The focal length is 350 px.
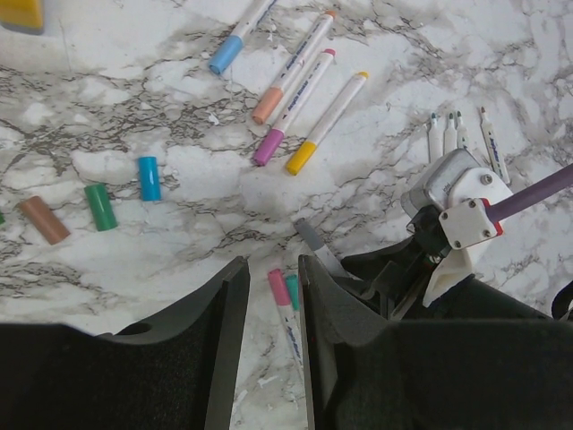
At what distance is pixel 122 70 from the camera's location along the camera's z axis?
0.234m

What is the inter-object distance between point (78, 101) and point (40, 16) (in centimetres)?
4.8

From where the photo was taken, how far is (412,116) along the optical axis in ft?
1.224

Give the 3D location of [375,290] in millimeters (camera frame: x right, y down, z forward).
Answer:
(55, 46, 226)

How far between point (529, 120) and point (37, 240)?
587 mm

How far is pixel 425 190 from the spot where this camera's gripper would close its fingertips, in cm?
8.5

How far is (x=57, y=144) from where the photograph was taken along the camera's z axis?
219mm

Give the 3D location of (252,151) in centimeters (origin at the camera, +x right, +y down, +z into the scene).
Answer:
(-3.0, -5.5, 28.5)

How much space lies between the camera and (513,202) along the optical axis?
172 mm

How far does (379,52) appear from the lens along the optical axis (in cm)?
34.5

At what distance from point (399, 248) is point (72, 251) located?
22.7 centimetres

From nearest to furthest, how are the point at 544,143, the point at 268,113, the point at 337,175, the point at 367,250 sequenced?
the point at 268,113
the point at 337,175
the point at 367,250
the point at 544,143

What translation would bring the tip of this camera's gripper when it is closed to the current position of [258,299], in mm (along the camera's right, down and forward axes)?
(-19, 49, 147)

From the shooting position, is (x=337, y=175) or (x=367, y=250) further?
(x=367, y=250)

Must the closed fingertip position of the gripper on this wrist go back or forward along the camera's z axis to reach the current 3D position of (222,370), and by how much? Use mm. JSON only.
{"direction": "back", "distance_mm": 59}

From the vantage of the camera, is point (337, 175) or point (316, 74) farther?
point (337, 175)

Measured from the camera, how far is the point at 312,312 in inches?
3.55

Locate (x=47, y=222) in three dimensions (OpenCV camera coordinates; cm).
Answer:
(-14.7, 0.2, 21.0)

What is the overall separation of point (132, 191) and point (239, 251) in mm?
92

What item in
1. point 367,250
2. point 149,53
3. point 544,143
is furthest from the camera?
point 544,143

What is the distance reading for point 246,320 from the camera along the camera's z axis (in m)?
0.292

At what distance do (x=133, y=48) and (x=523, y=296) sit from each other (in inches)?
22.64

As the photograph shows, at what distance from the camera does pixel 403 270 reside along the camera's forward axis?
0.214 meters

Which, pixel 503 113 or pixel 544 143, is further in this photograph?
pixel 544 143

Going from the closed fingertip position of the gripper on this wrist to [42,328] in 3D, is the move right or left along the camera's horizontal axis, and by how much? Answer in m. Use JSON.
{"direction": "left", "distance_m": 0.017}

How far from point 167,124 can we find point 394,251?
0.192 m

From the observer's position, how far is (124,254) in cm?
24.2
